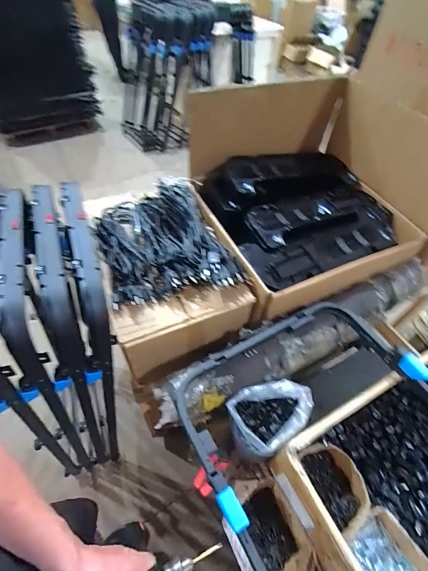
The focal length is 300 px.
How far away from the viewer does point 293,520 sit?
24.88 inches

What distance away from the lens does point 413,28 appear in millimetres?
766

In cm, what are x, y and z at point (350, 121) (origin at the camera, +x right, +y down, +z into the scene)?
(49.0, -59.0, 107.2)

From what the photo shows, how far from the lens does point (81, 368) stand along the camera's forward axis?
649 mm

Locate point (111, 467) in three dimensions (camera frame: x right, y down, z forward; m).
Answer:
(-0.437, 0.774, 1.266)

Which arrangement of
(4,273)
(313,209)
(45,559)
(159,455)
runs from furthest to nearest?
(159,455)
(313,209)
(4,273)
(45,559)

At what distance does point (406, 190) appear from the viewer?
1.260 m

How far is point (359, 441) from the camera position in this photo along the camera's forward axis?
2.448ft

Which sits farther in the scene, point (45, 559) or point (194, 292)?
point (194, 292)

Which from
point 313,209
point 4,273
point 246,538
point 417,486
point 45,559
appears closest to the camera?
point 45,559

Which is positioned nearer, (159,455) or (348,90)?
(348,90)

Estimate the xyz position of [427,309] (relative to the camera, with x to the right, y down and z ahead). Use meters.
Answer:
(1.177, 0.132, 1.647)

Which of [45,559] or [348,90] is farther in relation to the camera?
[348,90]

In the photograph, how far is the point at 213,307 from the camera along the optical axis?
0.720 meters

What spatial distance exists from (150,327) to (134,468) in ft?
3.073

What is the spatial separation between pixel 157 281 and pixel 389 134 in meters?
1.021

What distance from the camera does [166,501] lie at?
3.991 feet

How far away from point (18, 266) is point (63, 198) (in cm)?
22.9

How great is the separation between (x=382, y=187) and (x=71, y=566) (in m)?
1.503

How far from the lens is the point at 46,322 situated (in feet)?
1.921

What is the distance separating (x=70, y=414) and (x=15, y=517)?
20.58 inches

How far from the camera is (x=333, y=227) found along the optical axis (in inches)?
35.69

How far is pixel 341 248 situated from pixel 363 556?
702 millimetres
